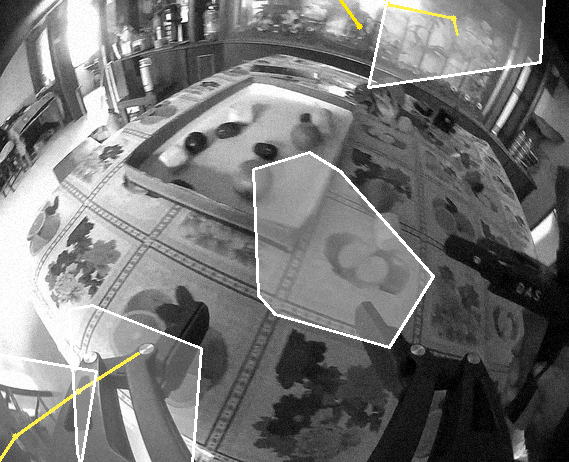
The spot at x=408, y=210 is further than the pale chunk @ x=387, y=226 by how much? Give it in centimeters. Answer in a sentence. Along the depth axis, the spot at x=408, y=210 lies beyond the pale chunk @ x=387, y=226 by 4.2 centimetres.
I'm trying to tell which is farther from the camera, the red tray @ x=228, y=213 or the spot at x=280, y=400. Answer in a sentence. Between the red tray @ x=228, y=213 and the spot at x=280, y=400, the object deeper in the scene is the red tray @ x=228, y=213.
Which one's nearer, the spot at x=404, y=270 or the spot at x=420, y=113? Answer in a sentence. Out of the spot at x=404, y=270 and the spot at x=420, y=113, closest to the camera is the spot at x=404, y=270.
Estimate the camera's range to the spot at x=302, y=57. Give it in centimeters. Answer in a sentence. The camera sees the spot at x=302, y=57 at a depth of 89.8 centimetres.
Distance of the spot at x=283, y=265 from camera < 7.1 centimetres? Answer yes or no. no
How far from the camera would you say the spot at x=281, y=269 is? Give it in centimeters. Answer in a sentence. The distance between the lens and the spot at x=281, y=269 is 16.6 centimetres.
